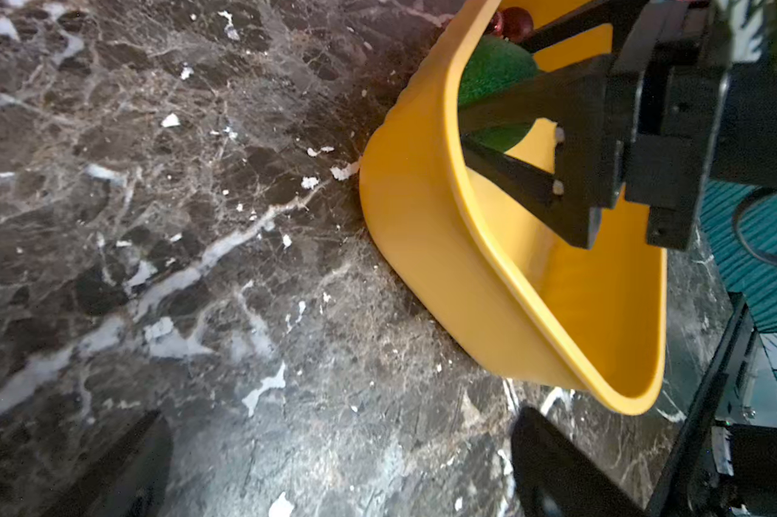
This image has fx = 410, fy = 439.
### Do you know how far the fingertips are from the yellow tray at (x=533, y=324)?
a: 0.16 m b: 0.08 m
b

